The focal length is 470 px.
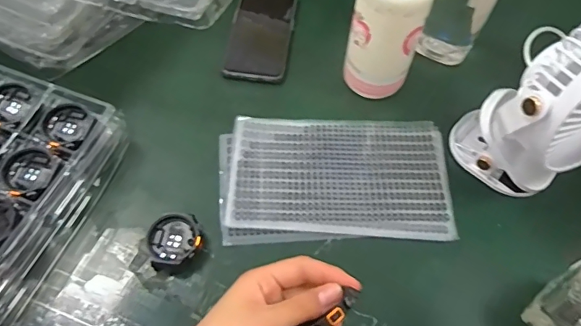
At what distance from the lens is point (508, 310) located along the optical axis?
0.43 m

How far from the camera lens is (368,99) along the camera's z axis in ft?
1.84

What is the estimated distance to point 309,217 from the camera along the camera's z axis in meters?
0.47

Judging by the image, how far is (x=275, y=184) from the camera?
0.49 m

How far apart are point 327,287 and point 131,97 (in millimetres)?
337

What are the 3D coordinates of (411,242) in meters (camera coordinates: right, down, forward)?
(0.119, 0.079, 0.465)

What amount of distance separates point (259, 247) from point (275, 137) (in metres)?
0.13

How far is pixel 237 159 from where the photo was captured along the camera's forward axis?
499 millimetres

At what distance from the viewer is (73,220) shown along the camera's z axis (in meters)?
0.45

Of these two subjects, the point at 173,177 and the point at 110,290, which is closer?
the point at 110,290

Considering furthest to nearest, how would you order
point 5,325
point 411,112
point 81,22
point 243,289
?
point 411,112
point 81,22
point 5,325
point 243,289

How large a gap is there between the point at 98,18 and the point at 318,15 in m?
0.28

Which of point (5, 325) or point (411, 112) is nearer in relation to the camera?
point (5, 325)

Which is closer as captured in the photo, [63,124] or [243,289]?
[243,289]

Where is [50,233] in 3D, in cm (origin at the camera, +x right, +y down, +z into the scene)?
(-21.4, 6.3, 42.1)

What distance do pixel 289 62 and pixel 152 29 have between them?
0.18 metres

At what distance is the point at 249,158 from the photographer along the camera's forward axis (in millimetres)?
500

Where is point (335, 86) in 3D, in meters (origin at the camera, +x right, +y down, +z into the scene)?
(0.055, -0.093, 0.572)

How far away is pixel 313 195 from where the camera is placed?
0.48m

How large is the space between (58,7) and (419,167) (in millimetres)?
404

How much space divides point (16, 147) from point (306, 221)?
0.944 ft

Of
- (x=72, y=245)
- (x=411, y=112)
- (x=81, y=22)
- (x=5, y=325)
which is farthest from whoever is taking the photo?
(x=411, y=112)

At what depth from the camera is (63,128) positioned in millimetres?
468
